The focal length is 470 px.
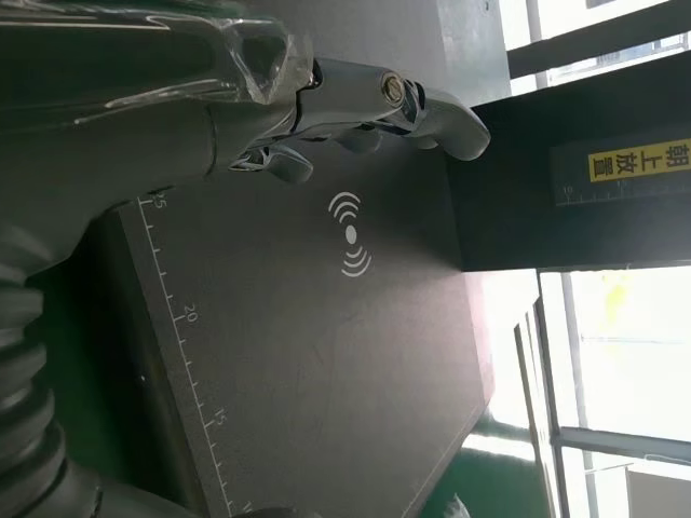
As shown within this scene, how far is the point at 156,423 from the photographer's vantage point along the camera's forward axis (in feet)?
0.638

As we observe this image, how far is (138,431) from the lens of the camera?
195mm

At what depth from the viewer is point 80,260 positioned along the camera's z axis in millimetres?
180

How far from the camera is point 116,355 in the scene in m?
0.187

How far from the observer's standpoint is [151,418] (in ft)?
0.636

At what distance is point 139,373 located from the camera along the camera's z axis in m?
0.190

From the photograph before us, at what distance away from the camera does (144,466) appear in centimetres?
19.8

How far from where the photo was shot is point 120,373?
0.621 ft

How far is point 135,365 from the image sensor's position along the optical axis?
189 millimetres
